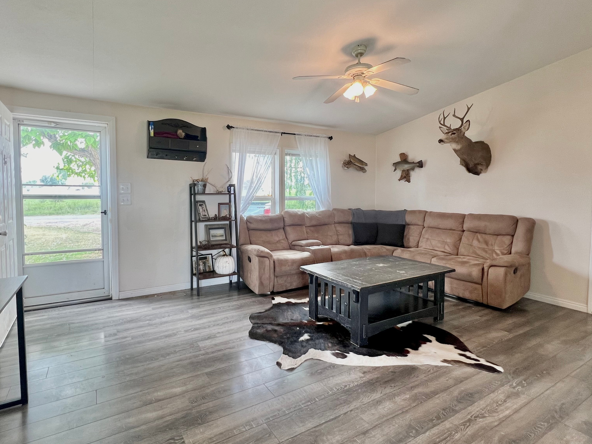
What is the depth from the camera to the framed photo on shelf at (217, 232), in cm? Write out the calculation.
Opposite edges: (205, 233), (230, 233)
Actual size parallel to the image plane: about 33.7 cm
Apparent size = 230 - 205 = 25 px
Focal length: about 310 px
Depth = focal length * actual size / apparent size = 310 * 33.7 / 25 = 417.9 cm
